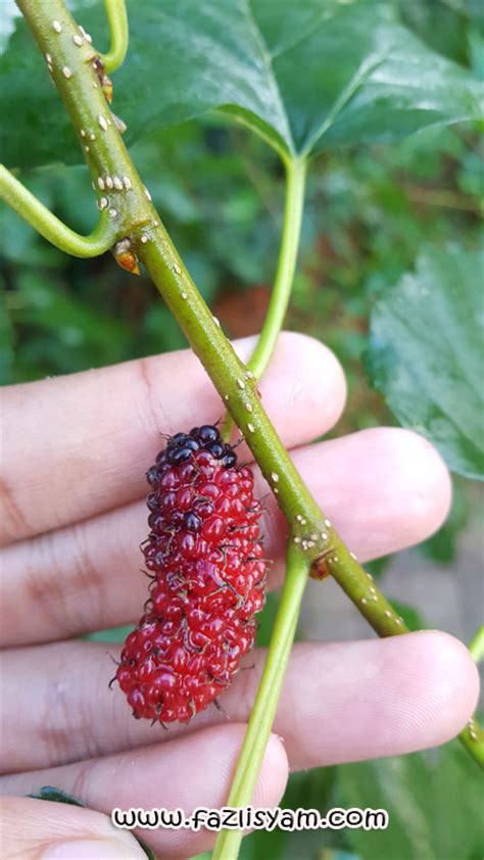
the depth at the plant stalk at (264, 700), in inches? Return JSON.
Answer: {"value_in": 7.2}
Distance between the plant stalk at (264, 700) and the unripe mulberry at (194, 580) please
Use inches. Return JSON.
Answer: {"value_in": 0.8}
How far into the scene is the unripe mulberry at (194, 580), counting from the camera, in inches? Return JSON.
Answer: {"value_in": 7.3}
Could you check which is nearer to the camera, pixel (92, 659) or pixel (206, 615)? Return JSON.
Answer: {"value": "pixel (206, 615)"}
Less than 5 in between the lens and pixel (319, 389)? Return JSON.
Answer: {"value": false}
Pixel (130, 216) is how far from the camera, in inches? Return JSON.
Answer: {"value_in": 7.1}
